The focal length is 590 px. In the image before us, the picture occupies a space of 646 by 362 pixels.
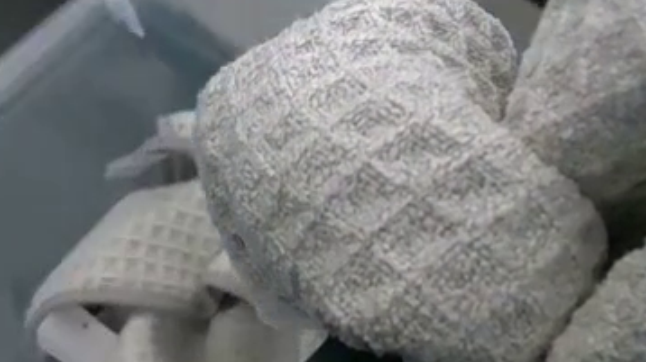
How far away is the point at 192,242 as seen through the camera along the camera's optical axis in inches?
7.96

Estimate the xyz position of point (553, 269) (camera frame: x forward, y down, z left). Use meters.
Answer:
(0.069, 0.011, -0.029)

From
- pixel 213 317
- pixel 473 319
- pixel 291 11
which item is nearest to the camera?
pixel 473 319

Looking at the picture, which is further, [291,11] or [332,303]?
[291,11]

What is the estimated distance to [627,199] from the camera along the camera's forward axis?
0.073 metres

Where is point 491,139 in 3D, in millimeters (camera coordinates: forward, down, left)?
(73, -5, -22)

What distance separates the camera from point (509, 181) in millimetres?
71

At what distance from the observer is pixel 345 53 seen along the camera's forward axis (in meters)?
0.083

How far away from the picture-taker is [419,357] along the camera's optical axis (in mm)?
68

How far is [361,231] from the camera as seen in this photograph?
72 millimetres

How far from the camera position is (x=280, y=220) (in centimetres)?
7.8

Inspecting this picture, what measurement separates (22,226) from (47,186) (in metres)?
0.015

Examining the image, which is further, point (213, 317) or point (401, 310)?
point (213, 317)

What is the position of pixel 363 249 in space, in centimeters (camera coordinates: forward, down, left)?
(7.1, 0.8, -0.5)

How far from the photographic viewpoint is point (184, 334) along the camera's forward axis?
205 millimetres

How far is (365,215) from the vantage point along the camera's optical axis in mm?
72

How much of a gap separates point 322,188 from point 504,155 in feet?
0.077

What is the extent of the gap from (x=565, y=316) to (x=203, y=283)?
150 mm

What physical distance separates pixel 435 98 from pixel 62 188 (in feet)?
0.581

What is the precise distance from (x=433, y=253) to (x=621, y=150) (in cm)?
2.7

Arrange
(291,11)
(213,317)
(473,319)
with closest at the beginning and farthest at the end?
1. (473,319)
2. (213,317)
3. (291,11)
